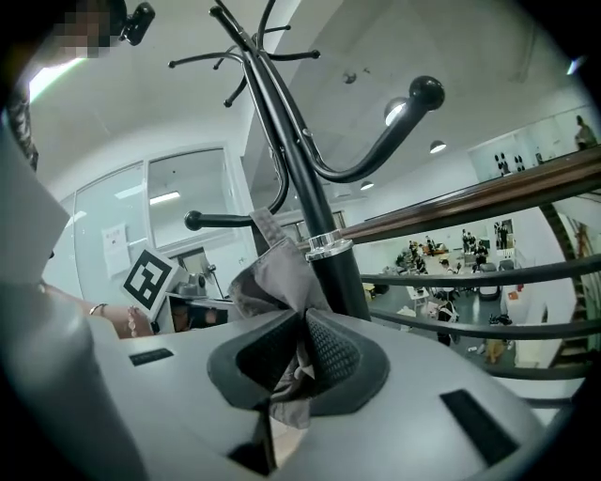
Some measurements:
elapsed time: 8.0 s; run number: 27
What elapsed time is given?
8.0 s
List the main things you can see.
A gripper, a piece of fabric, a black coat stand, a railing, a black-and-white square marker, a person's arm, glass panels and ceiling lights.
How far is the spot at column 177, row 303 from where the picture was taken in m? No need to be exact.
About 0.12m
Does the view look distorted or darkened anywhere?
Yes, fisheye distortion with dark corners
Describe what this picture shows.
A gripper with dark textured jaws holds a grey-brown piece of fabric beside a black coat stand, with a railing and a busy room on a lower level behind it.
